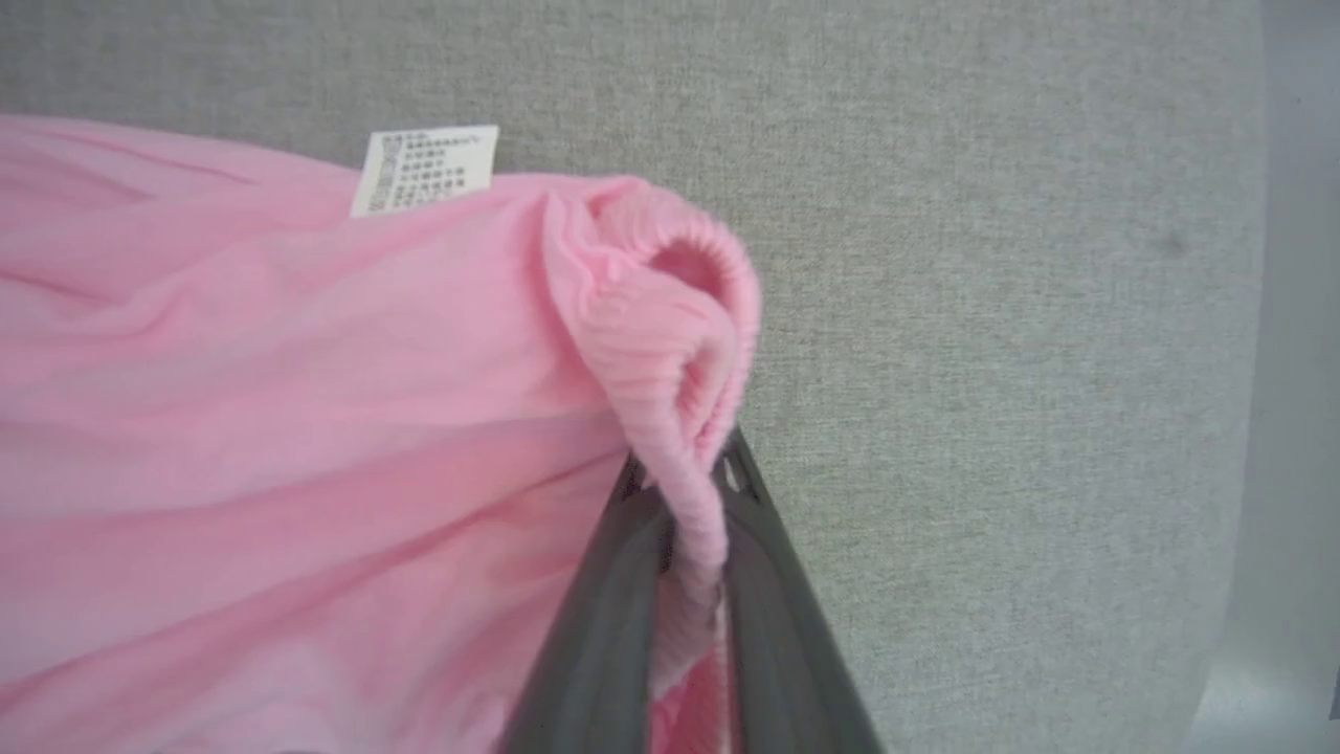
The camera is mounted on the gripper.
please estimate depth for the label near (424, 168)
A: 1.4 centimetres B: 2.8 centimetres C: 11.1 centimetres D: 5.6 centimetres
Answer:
C: 11.1 centimetres
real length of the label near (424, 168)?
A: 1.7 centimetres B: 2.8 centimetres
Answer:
B: 2.8 centimetres
